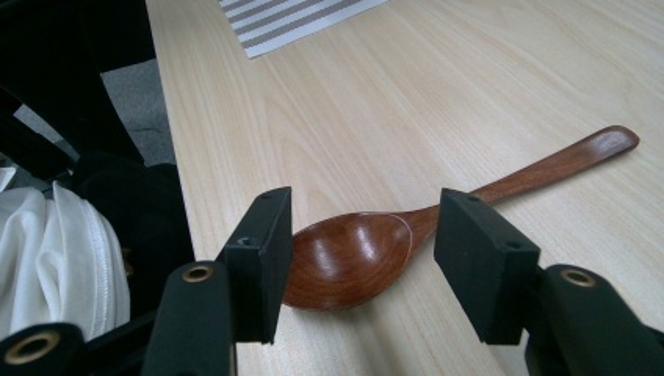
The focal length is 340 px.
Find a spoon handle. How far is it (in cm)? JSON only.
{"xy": [614, 140], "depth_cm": 16.2}
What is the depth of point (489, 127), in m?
0.187
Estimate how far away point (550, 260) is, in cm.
14.4
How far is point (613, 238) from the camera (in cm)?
14.4
